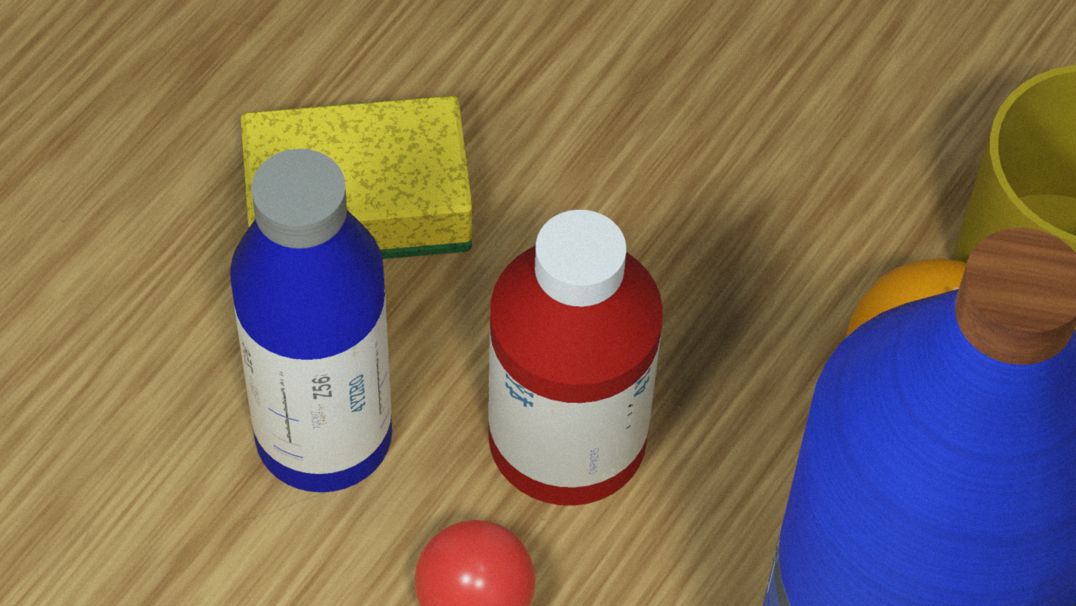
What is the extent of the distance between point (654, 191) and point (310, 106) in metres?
0.145

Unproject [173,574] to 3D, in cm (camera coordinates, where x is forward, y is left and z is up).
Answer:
(90.0, 13.2, -9.8)

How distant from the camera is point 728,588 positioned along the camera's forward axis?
2.959 ft

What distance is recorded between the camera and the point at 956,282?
90.1 centimetres

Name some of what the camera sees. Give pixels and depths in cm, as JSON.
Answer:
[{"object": "bottle", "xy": [312, 327], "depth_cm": 82.1}, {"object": "ball", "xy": [475, 567], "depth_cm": 85.7}]

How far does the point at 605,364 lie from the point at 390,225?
0.146 meters

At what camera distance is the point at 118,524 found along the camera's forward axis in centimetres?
91.0

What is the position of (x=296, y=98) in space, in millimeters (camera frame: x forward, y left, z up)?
(1013, 99, 84)

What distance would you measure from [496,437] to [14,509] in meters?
0.179

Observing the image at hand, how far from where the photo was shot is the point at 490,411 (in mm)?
904

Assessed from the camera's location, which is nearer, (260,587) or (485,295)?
(260,587)

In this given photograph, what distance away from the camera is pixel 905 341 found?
2.109ft

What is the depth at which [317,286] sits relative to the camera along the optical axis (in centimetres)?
81.2

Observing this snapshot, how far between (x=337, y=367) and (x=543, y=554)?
118 mm

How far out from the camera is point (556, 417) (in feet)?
2.830

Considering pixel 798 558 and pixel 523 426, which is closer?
pixel 798 558

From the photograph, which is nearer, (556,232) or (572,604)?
(556,232)

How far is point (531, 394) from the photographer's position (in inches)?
33.71
